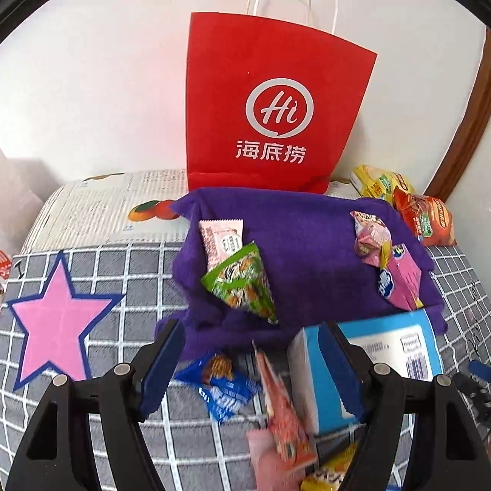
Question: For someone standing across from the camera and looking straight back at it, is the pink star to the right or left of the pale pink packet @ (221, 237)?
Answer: right

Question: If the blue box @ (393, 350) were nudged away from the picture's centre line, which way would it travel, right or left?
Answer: right

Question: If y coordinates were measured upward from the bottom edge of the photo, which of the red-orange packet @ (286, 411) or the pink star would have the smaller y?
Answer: the red-orange packet

